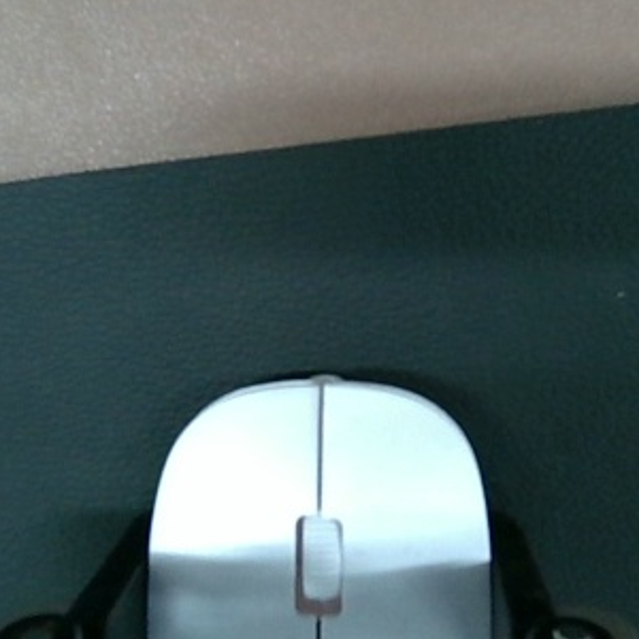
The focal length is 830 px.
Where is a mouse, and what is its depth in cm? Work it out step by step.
Position in the image: (320, 591)
Endpoints: (150, 576), (488, 576)
Size in the image = 488 - 150 = 338 px
Real size: about 5.7 cm
Depth = focal length * real size / size in the image = 830 * 5.7 / 338 = 14.0 cm
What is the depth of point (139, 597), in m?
0.136
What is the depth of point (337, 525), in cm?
13.8
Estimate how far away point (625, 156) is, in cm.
14.4
